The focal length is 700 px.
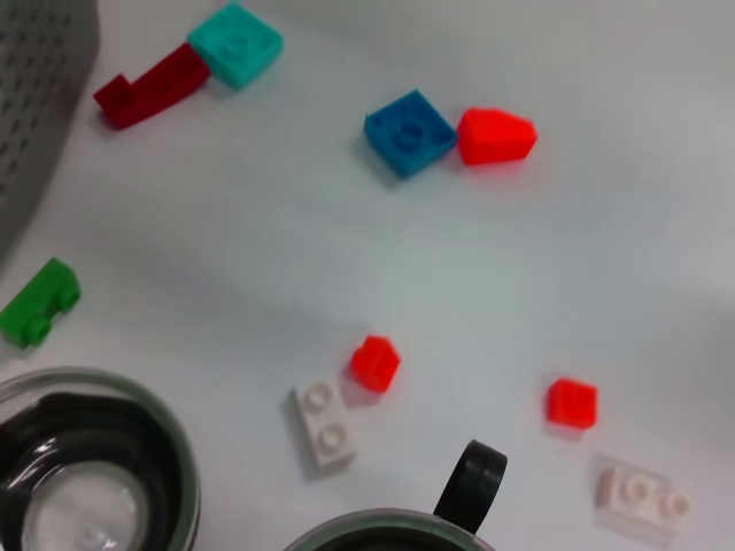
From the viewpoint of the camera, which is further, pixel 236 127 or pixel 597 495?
pixel 236 127

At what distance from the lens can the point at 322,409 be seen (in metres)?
0.258

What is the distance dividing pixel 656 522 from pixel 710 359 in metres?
0.082

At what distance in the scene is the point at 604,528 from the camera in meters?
0.266

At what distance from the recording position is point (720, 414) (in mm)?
295

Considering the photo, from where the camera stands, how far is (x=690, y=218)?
0.339 metres

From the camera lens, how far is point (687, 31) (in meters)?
0.399

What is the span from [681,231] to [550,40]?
0.124 meters

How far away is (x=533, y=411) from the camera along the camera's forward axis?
0.927 ft

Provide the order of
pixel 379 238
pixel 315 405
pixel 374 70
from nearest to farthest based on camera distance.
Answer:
pixel 315 405 < pixel 379 238 < pixel 374 70

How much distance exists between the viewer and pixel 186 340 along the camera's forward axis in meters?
0.271

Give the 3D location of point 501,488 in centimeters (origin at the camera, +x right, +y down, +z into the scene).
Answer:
(5.4, 7.9, 26.6)

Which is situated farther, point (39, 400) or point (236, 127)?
point (236, 127)

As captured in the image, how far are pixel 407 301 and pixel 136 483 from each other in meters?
0.126

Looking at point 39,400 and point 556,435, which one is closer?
point 39,400

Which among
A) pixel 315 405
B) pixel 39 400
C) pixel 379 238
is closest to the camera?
pixel 39 400

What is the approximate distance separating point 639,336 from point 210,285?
18.4cm

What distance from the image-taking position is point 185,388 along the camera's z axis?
26.3cm

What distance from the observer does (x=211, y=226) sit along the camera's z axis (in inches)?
11.59

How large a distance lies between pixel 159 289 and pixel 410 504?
127 mm

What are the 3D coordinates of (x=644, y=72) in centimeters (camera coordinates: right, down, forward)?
(15.3, -11.1, 37.8)

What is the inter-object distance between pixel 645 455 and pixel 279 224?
0.177 m

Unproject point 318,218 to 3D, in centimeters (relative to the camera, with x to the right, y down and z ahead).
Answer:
(-1.8, -2.7, 30.5)
